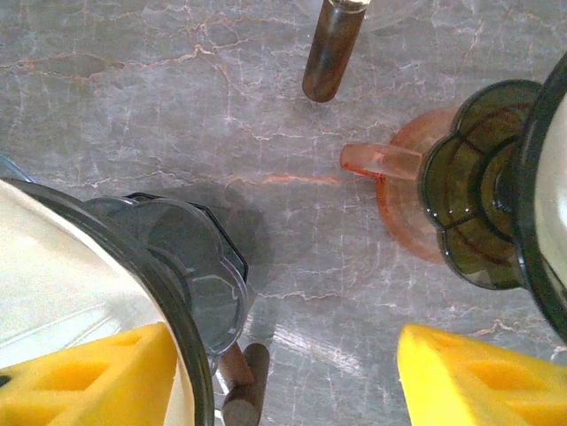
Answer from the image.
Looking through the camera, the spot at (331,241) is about 248 mm away.
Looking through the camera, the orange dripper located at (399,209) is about 234 mm away.
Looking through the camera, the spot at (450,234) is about 152 mm away.
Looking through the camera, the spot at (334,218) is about 247 mm away.
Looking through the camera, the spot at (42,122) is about 249 mm away.
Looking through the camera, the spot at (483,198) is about 150 mm away.
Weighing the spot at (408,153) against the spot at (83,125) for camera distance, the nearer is the spot at (408,153).
